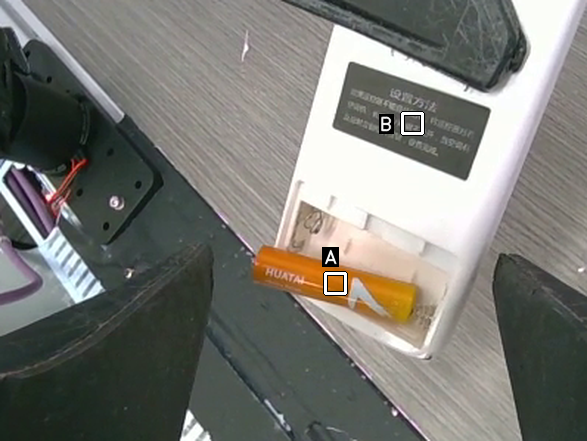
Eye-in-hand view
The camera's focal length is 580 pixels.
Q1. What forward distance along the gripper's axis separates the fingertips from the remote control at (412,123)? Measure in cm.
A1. Approximately 1.6 centimeters.

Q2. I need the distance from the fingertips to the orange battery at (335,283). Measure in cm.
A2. Approximately 0.7 centimeters.

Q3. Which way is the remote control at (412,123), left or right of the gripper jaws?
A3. Right.

